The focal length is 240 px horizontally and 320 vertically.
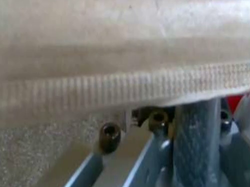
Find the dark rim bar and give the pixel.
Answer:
(194, 150)

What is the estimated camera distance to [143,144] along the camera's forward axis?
0.298 ft

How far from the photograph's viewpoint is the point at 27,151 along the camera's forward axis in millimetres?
314

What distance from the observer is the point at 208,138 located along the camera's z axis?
9.4cm

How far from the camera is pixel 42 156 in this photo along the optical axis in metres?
0.314

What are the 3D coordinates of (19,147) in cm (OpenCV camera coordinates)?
(-12.6, 4.8, 31.4)

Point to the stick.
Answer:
(152, 40)

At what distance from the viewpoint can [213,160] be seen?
0.095m

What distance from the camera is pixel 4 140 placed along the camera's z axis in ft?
1.029

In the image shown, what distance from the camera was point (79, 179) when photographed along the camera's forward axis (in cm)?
8.0

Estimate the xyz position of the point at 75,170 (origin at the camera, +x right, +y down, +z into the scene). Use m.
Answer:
(-0.015, 0.018, 0.082)

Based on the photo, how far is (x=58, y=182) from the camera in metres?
0.079
